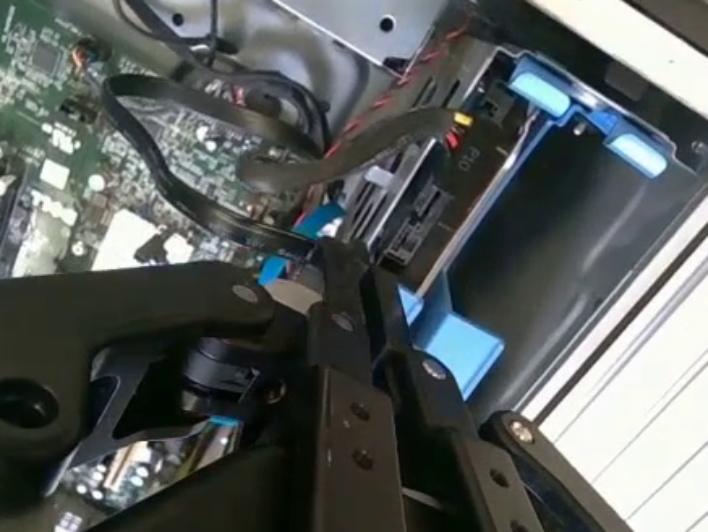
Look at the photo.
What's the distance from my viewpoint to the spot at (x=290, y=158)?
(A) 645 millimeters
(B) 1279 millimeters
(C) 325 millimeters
C
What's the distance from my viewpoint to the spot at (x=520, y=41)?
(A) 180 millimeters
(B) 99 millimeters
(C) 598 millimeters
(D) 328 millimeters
A
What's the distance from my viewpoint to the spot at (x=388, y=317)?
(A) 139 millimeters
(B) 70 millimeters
A
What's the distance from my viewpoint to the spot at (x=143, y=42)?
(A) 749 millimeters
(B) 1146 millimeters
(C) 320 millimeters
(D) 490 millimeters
C
